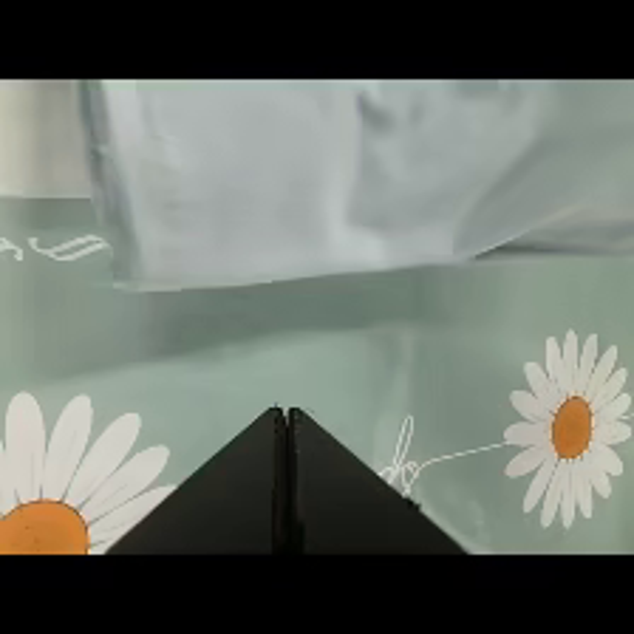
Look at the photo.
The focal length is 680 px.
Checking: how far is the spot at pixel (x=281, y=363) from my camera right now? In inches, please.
12 inches
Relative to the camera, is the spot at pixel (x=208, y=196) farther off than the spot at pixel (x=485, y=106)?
nope
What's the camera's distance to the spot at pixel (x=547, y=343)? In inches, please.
16 inches
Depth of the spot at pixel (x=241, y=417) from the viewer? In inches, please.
12 inches
